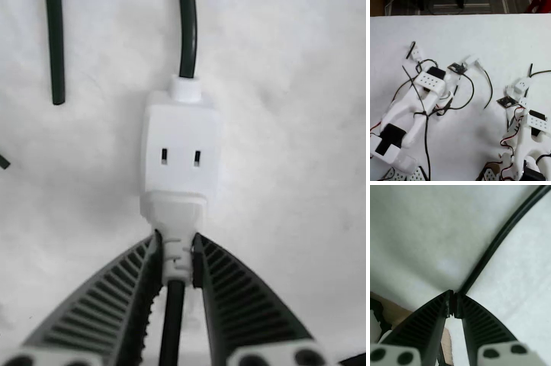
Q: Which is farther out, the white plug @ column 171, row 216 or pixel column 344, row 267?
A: pixel column 344, row 267
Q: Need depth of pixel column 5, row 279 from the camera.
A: about 181 millimeters
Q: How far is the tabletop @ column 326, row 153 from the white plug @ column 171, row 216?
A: about 68 millimeters
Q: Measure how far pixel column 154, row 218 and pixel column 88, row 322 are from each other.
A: about 48 millimeters
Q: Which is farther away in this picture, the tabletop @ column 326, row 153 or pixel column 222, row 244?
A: pixel column 222, row 244
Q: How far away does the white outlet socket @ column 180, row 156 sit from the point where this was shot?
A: about 122 millimeters
